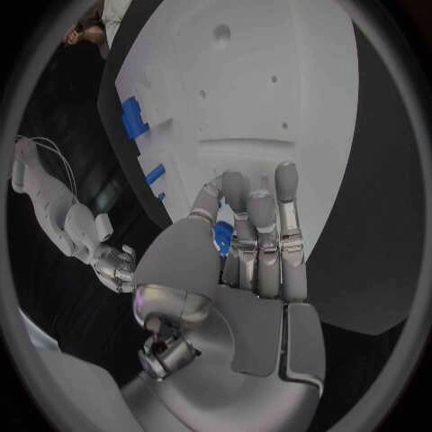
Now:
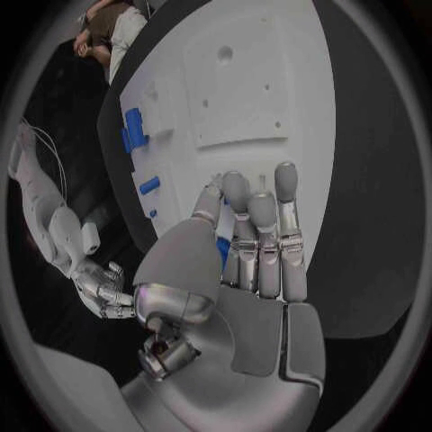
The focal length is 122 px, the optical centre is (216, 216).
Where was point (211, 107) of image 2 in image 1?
[209, 98]
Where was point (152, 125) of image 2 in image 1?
[150, 116]
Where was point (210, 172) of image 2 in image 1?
[212, 165]
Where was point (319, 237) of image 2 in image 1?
[321, 239]
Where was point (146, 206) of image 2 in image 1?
[154, 188]
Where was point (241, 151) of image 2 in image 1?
[244, 147]
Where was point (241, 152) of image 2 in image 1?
[244, 148]
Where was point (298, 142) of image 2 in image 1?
[307, 146]
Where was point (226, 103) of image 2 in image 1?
[225, 96]
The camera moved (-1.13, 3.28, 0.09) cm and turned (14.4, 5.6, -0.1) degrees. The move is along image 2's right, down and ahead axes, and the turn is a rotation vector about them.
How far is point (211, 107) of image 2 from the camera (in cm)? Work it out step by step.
Same point in image 1: (209, 98)
Lens distortion: too large to triangulate
Depth ≈ 11.6 cm
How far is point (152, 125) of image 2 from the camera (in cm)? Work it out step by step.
Same point in image 1: (150, 116)
Lens distortion: too large to triangulate
Depth ≈ 15.2 cm
